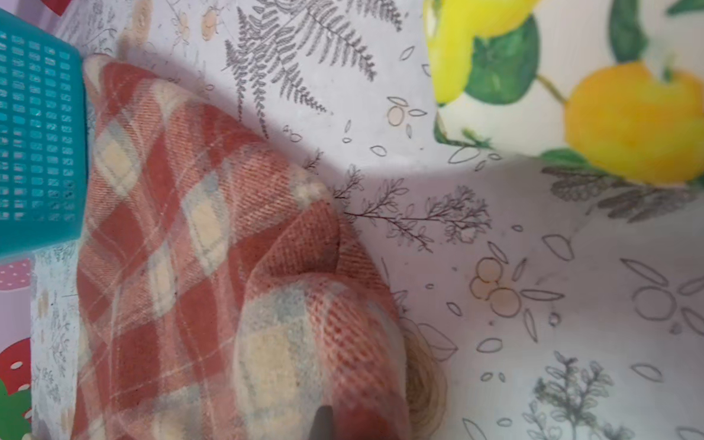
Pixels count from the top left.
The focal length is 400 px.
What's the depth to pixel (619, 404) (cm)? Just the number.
10.5

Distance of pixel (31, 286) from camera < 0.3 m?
no

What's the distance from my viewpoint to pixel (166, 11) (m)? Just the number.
0.285

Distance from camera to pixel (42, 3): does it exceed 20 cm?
yes

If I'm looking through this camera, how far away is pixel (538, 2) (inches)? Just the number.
2.9

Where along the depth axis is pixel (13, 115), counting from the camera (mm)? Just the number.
358

